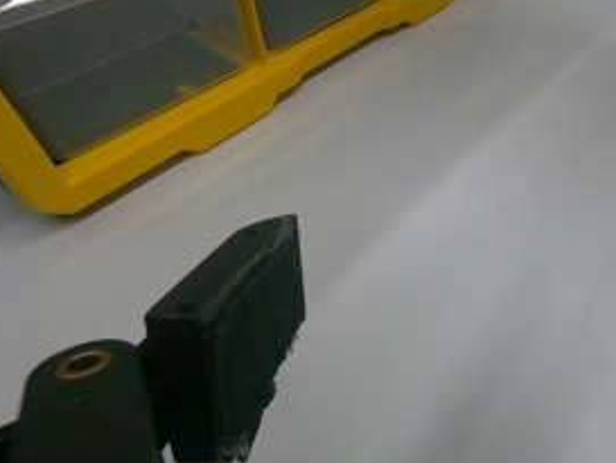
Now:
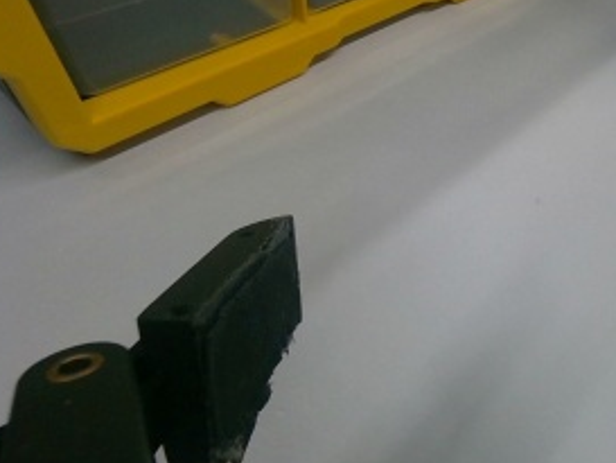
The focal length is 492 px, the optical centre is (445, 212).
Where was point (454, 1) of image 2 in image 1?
[411, 24]
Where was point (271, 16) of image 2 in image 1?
[233, 62]
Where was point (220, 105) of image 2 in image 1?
[190, 153]
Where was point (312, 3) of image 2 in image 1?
[270, 44]
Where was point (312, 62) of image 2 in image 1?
[276, 101]
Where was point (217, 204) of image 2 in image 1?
[196, 249]
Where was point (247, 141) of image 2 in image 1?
[220, 184]
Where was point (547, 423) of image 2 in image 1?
[528, 423]
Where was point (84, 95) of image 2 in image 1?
[57, 161]
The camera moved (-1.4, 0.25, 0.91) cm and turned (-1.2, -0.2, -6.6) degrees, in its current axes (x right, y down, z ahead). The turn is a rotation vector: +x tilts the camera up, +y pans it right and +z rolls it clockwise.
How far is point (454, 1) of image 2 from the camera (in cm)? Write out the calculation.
Match in image 1: (411, 24)
Lens distortion: small
With the camera's turn undone = (411, 24) rotated by (1.2, 0.2, 6.6) degrees = (435, 10)
Disparity in x = 435 − 454 = -19 px
Pixels from centre = 435 − 445 = -10 px
Depth = (focal length × move right − pixels from centre × move ahead) / disparity = (492 × (-1.4) − (-10) × 0.91) / (-19) = (-688.8 − (-9.1)) / (-19) = -679.7 / (-19) = 35.8 cm
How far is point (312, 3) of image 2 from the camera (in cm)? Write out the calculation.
Match in image 1: (270, 44)
Lens distortion: small
With the camera's turn undone = (270, 44) rotated by (1.2, 0.2, 6.6) degrees = (292, 14)
Disparity in x = 292 − 312 = -20 px
Pixels from centre = 292 − 445 = -153 px
Depth = (focal length × move right − pixels from centre × move ahead) / disparity = (492 × (-1.4) − (-153) × 0.91) / (-20) = (-688.8 − (-139.23)) / (-20) = -549.57 / (-20) = 27.5 cm
